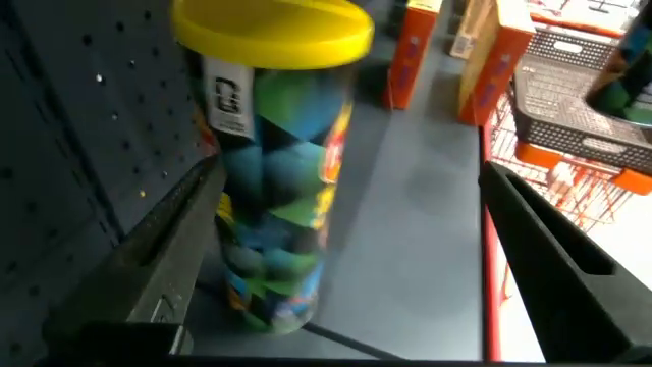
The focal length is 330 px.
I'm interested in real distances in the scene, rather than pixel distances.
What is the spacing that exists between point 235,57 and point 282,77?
16mm

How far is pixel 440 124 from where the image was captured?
481 mm

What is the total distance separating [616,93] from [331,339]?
30.4cm

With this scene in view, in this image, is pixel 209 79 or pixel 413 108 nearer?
pixel 209 79

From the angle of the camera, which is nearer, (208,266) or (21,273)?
(21,273)

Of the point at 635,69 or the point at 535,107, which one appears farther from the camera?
the point at 535,107

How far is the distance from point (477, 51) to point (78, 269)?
1.733 feet

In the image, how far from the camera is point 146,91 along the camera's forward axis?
0.232 meters

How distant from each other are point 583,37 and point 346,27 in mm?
960

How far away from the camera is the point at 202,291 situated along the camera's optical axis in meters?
0.260

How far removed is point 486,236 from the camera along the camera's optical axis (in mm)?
337

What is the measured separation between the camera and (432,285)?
28.7cm

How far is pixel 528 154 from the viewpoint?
26.32 inches

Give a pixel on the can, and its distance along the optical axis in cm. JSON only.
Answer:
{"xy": [280, 173], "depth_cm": 14.3}

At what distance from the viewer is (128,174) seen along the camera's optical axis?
9.54 inches

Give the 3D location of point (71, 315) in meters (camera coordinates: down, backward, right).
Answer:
(0.024, -0.066, -0.048)

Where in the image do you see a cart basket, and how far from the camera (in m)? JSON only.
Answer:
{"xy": [555, 92], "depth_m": 0.741}

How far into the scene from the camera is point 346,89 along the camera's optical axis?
0.427 feet

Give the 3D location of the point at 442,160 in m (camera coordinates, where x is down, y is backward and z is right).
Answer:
(-0.034, -0.422, 0.148)
